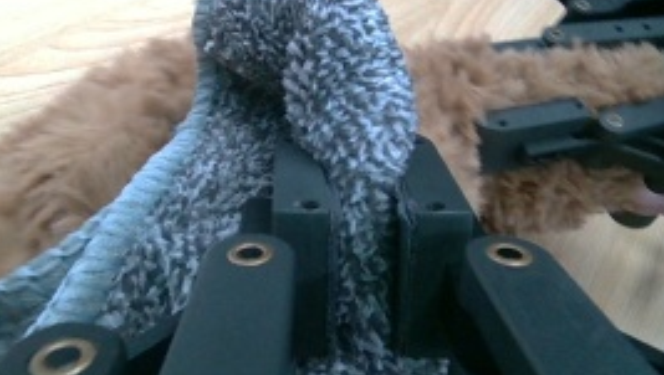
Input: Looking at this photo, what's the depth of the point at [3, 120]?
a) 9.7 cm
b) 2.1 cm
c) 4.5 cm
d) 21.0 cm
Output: d) 21.0 cm
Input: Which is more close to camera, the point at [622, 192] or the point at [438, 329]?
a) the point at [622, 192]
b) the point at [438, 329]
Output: b) the point at [438, 329]
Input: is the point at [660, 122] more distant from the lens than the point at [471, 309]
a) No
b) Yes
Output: b) Yes
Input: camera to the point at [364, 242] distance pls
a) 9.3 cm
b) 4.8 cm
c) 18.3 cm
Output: a) 9.3 cm
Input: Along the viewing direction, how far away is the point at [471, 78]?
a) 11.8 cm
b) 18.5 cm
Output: b) 18.5 cm
